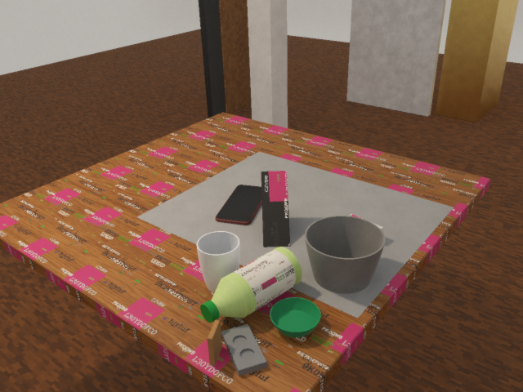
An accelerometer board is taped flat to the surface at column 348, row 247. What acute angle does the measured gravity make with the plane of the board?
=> 13°
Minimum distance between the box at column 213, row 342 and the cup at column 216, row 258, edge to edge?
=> 0.11m
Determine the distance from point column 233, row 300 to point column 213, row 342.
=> 0.08m
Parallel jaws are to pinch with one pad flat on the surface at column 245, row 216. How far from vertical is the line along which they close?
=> 0°
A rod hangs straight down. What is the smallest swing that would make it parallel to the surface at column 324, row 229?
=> 10°
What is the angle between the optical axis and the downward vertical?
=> 62°
